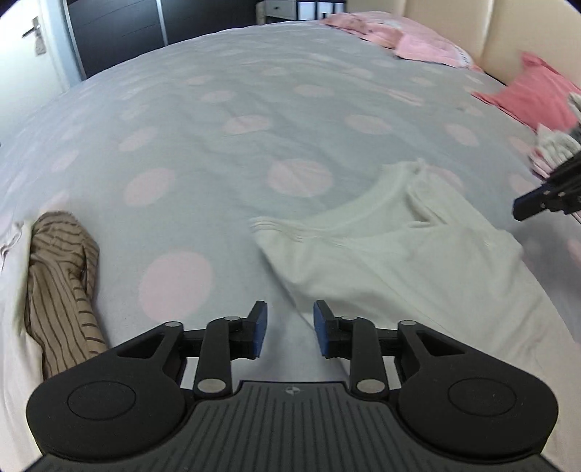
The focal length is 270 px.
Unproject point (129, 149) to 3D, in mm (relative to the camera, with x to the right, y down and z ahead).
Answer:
(-256, -148, 354)

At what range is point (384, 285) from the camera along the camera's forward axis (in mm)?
179

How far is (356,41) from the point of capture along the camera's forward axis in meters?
0.77

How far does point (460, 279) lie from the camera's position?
0.659ft

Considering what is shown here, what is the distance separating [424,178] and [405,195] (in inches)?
1.66

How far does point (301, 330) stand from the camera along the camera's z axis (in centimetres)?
19.6

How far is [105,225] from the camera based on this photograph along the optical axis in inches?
10.19

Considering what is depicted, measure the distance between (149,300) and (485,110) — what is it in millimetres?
741

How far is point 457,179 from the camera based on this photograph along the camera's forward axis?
1.008 ft

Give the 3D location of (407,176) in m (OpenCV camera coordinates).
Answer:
(0.141, -0.080, 0.302)

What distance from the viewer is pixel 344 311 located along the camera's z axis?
0.18 meters

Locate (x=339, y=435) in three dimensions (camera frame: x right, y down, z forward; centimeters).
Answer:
(1.0, 3.9, 4.4)

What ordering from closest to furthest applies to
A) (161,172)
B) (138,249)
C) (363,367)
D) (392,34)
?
(363,367), (138,249), (161,172), (392,34)

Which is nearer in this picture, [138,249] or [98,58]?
[138,249]

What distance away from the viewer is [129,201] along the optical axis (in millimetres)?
282

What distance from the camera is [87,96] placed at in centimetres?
59.4

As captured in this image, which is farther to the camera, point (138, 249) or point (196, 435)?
point (138, 249)

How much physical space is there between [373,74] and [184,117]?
441 mm

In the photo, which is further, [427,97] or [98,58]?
[98,58]

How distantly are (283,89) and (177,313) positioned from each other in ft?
1.45

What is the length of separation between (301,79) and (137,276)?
488 millimetres

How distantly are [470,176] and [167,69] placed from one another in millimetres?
804

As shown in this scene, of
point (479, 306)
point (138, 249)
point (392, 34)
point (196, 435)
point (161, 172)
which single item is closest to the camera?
point (196, 435)
